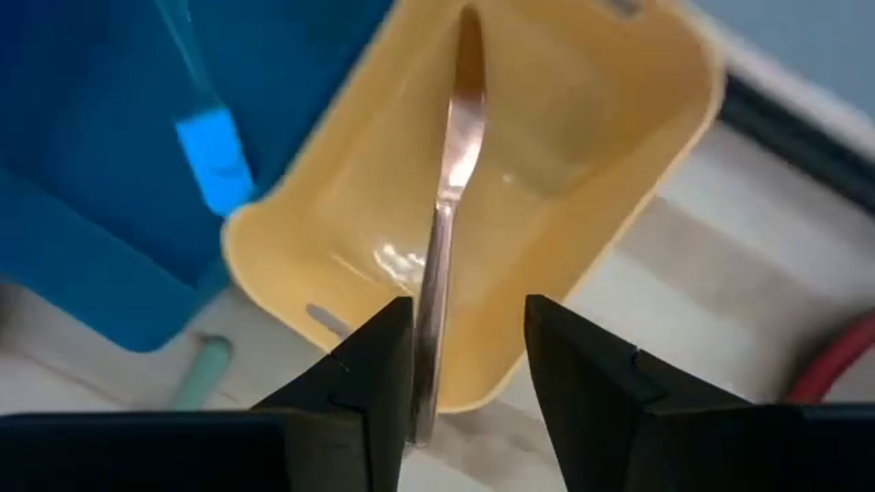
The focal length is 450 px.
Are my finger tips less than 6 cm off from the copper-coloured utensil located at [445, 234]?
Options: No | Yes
No

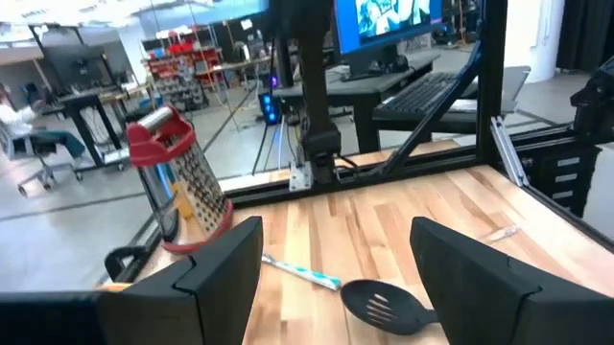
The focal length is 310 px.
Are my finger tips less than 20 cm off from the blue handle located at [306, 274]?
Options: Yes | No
No

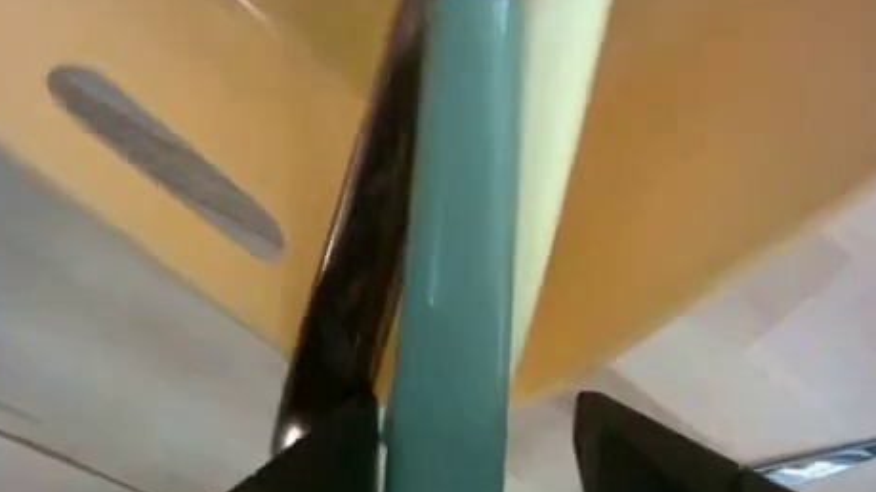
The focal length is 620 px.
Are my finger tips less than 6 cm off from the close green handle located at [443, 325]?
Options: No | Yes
Yes

